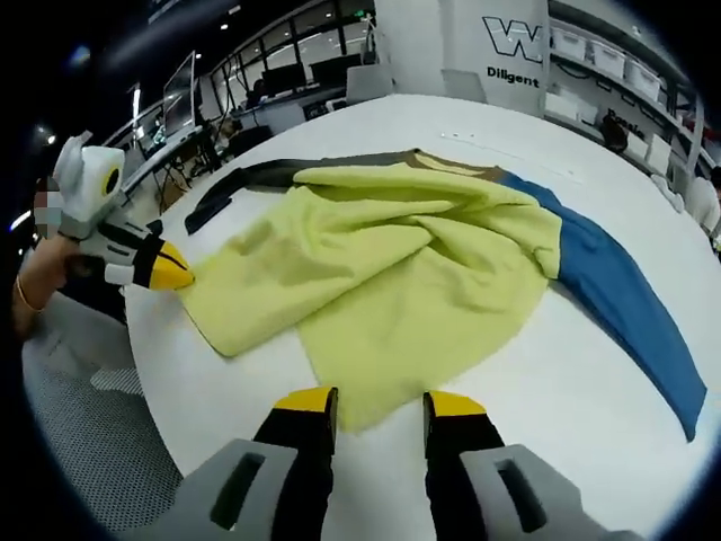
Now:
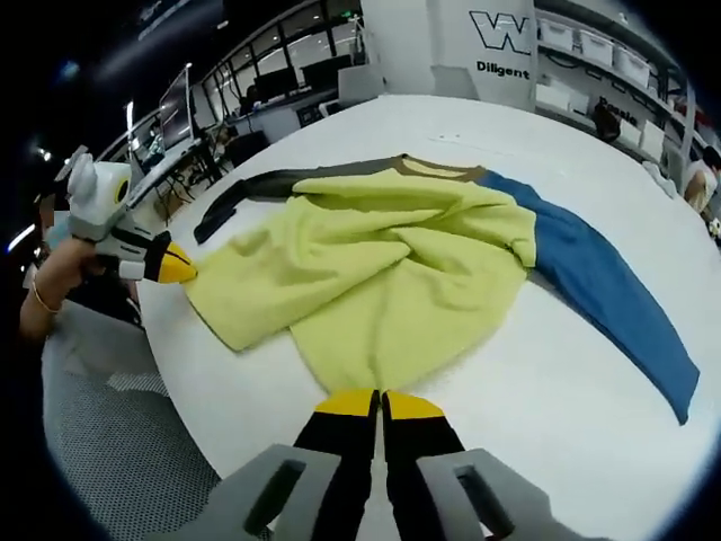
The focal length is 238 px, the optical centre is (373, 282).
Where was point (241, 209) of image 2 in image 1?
[238, 198]
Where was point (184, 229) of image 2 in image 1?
[176, 217]
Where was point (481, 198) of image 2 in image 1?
[506, 197]
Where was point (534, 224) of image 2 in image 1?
[560, 230]
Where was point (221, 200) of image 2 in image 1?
[217, 188]
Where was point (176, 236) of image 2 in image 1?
[167, 225]
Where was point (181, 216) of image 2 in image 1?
[177, 205]
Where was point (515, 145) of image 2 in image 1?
[529, 149]
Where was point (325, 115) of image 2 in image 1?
[331, 110]
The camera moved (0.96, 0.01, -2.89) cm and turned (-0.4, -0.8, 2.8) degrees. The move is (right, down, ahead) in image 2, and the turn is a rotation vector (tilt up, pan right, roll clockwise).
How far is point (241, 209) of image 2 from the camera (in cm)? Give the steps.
In image 1: (238, 198)
Lens distortion: too large to triangulate
Depth by eye ~ 34.2 cm
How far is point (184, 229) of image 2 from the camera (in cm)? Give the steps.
In image 1: (176, 217)
Lens distortion: too large to triangulate
Depth by eye ~ 36.1 cm
